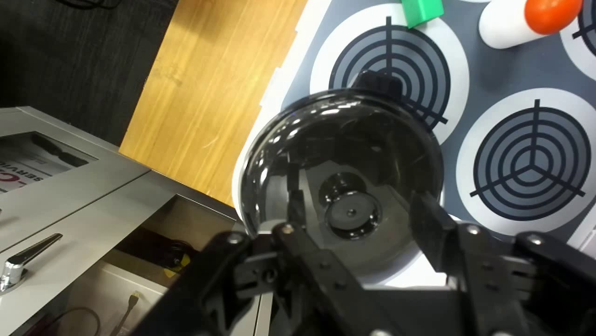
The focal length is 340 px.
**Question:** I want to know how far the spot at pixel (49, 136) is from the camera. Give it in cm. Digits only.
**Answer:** 108.5

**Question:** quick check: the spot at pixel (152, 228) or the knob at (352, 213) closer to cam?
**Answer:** knob at (352, 213)

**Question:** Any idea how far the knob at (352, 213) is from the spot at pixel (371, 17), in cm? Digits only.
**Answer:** 14.5

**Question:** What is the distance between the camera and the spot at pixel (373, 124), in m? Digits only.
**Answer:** 0.177

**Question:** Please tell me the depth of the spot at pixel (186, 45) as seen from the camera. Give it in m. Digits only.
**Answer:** 0.759

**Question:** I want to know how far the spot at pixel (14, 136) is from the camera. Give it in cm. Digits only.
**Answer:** 101.6

